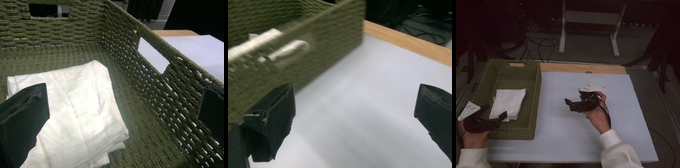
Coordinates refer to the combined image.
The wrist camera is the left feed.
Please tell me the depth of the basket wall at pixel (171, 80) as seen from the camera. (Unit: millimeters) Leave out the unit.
223
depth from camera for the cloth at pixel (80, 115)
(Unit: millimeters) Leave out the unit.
206
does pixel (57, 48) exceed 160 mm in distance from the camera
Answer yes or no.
Yes.
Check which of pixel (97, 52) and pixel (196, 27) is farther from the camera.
pixel (196, 27)
